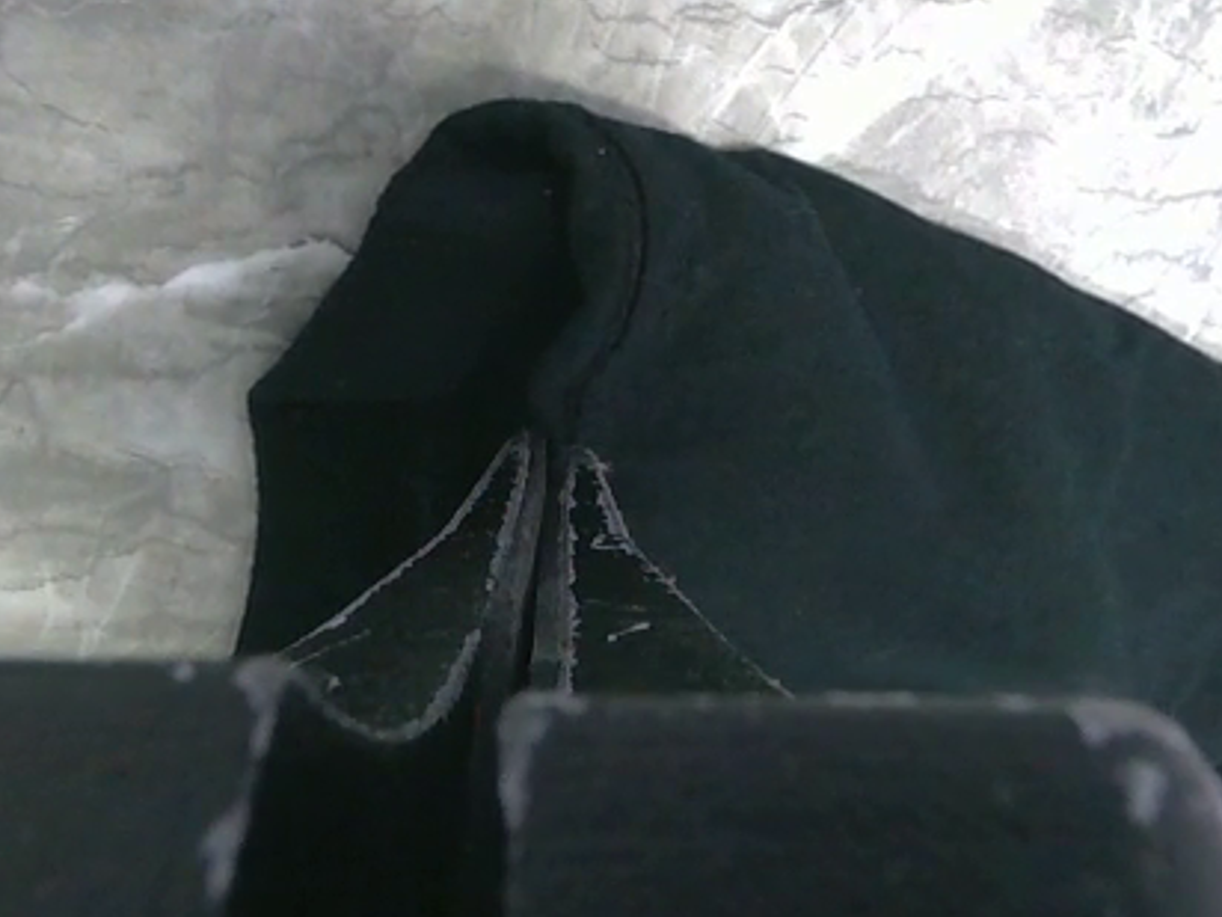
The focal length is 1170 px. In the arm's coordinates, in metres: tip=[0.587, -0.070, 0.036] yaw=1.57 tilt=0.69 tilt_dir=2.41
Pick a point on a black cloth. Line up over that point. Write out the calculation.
Black cloth: pixel (923, 470)
Going straight down, the gripper lands at: (515, 430)
Error right in the picture ≈ 0.073 m
Error up in the picture ≈ -0.023 m
Picture right, in the arm's axes = (cos(yaw), sin(yaw)) = (cos(1.57), sin(1.57)) = (0.001, 1.000)
Picture up, in the arm's axes = (-sin(yaw), cos(yaw)) = (-1.000, 0.001)
Move = error right × picture right + error up × picture up = 0.073 × (0.001, 1.000) + (-0.023) × (-1.000, 0.001) = (0.023, 0.073) m
Target = tip + move = (0.587, -0.070) + (0.023, 0.073) = (0.610, 0.003) m
Length of the move = √(0.023² + 0.073²) = 0.077 m
Already lined up (within 0.02 m)? 0.077 ≥ 0.02, so no
